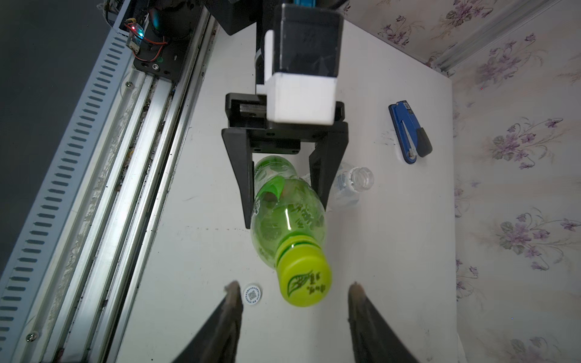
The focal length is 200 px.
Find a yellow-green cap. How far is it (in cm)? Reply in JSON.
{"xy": [303, 270], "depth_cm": 10.0}
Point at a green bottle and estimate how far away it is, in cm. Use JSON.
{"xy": [287, 227], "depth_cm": 12.9}
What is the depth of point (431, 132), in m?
0.600
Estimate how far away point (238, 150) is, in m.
0.161
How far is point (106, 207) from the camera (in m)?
0.311
